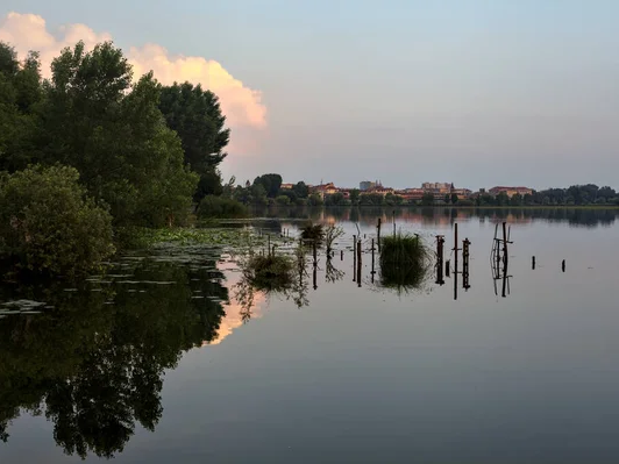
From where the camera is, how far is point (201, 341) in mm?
18891

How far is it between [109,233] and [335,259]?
17296 mm

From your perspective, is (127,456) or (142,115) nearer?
(127,456)

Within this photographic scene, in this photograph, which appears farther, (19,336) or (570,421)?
(19,336)

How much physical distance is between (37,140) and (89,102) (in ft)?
11.8

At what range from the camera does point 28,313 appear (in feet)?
68.2

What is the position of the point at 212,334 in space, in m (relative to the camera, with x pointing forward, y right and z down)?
(19.80, -2.82, 2.98)

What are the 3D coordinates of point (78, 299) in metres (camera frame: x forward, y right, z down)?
(23.65, -8.00, 2.34)

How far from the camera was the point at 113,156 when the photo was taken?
3931 cm

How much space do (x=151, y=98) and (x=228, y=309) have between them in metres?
21.4

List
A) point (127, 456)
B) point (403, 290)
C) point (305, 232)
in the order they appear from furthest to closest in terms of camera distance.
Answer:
point (305, 232) > point (403, 290) > point (127, 456)

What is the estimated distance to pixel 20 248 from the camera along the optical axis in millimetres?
27810

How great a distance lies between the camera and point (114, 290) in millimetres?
26000

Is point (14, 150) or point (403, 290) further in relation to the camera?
point (14, 150)

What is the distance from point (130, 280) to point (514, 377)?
59.0ft

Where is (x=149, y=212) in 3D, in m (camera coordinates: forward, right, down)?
(48.15, -11.30, -1.40)

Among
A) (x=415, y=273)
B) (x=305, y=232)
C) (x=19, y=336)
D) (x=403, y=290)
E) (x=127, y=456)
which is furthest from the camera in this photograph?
(x=305, y=232)

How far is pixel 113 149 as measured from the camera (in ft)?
128

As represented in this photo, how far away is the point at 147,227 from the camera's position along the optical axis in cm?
5717

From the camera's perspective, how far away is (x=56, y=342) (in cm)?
1777

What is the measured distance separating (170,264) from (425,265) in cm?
1420

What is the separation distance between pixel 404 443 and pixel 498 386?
4460mm

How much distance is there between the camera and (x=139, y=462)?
10434 millimetres
